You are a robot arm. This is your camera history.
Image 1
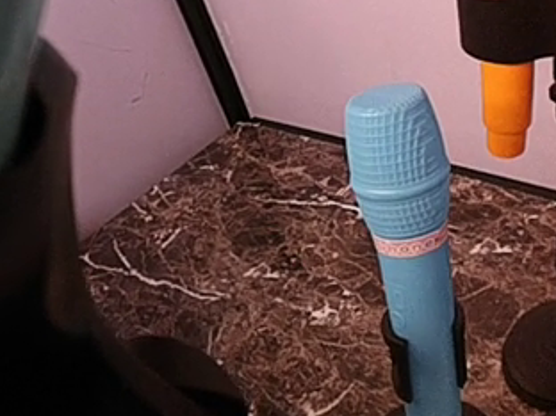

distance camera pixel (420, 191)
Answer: 25.3cm
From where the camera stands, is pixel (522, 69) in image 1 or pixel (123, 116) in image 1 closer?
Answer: pixel (522, 69) in image 1
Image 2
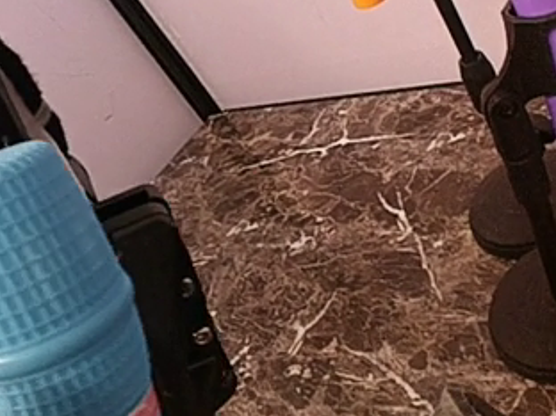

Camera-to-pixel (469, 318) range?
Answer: 44.0cm
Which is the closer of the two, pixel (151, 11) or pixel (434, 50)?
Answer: pixel (434, 50)
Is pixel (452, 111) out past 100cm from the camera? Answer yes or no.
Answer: no
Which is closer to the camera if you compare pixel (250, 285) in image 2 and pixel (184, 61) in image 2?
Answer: pixel (250, 285) in image 2
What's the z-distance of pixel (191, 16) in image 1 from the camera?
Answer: 92.6cm
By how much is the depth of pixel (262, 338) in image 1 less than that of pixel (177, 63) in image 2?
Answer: 40.8cm
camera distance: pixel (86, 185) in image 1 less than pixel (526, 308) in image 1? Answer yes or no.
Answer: no
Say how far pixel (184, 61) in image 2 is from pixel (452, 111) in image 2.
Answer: 53.0cm
